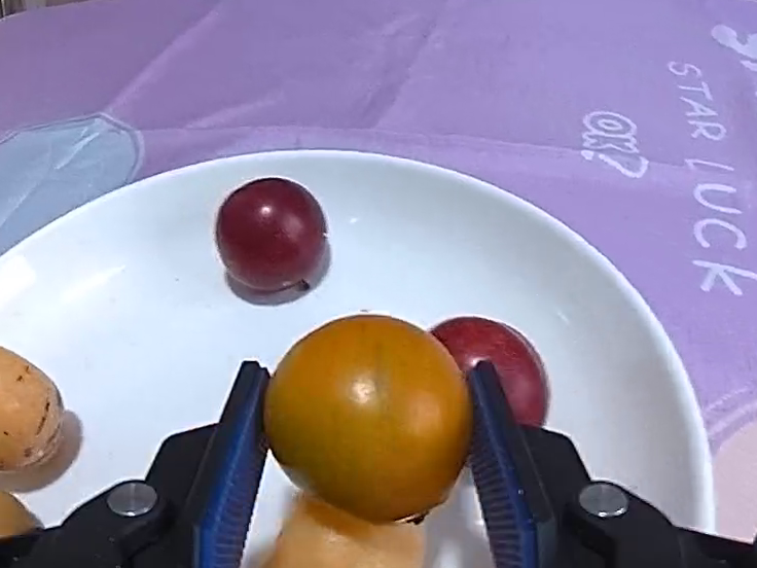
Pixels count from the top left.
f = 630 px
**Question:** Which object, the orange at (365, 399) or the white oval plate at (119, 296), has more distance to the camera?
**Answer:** The white oval plate.

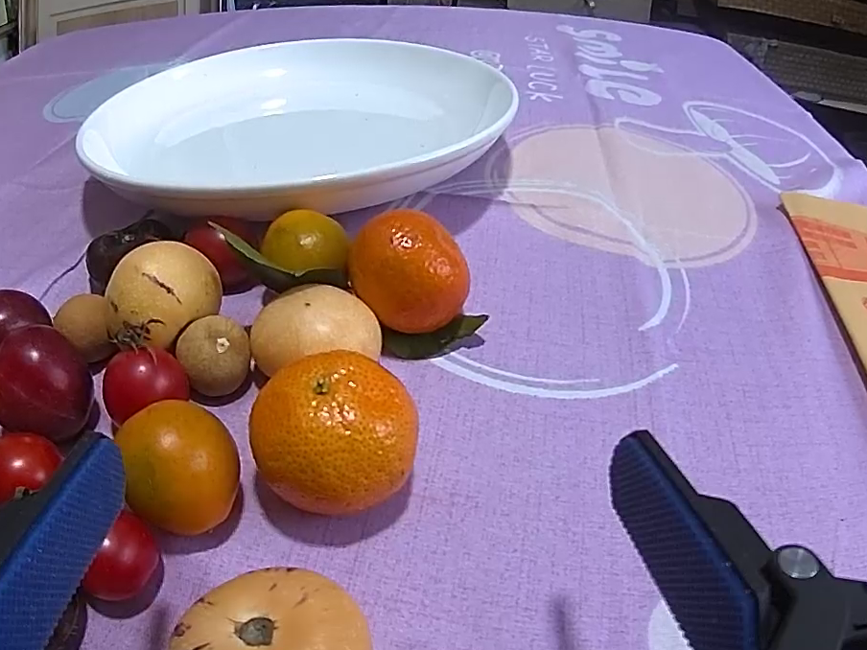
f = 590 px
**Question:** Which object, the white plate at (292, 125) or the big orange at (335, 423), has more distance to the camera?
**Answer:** The white plate.

